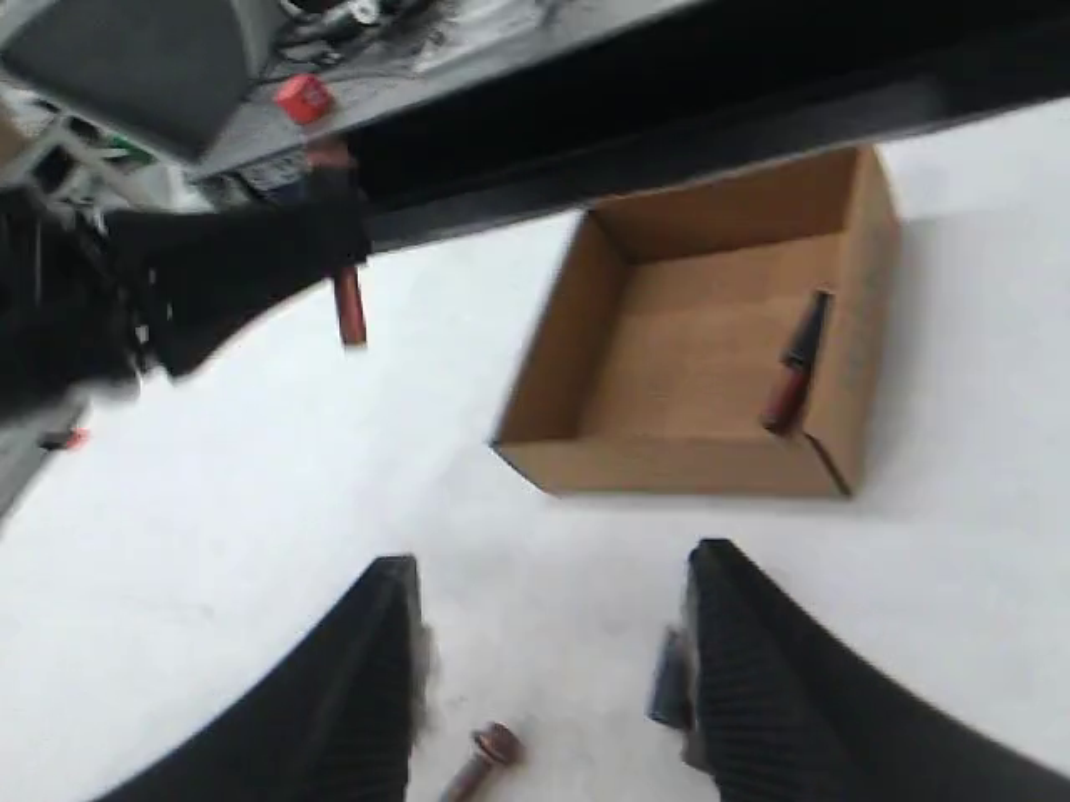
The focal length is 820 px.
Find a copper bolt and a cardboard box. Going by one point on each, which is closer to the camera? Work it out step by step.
Copper bolt: pixel (499, 747), depth ≈ 32.4 cm
Cardboard box: pixel (681, 293), depth ≈ 43.7 cm
Comparison: 32.4 < 43.7
Closer: copper bolt
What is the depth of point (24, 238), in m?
0.237
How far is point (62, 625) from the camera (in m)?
0.549
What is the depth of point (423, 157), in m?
0.690
